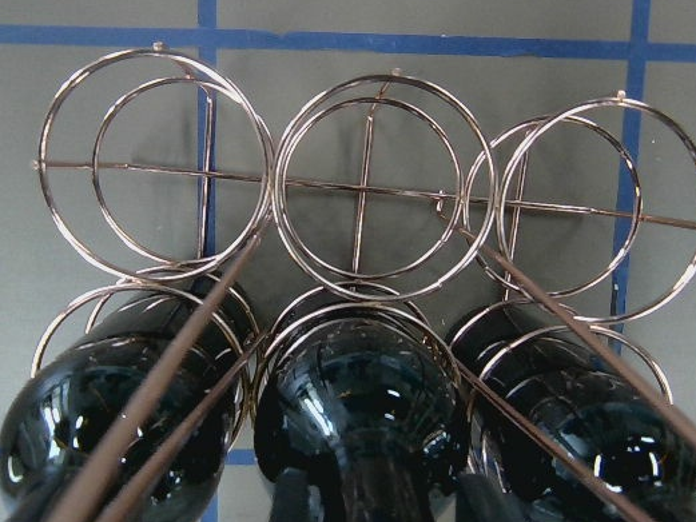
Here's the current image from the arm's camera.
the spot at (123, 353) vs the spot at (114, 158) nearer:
the spot at (123, 353)
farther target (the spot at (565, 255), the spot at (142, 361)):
the spot at (565, 255)
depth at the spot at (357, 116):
34.4 centimeters
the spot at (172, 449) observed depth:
18.0 centimeters
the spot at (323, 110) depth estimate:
33.7 centimeters
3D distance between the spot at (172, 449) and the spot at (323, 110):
21.2 centimeters
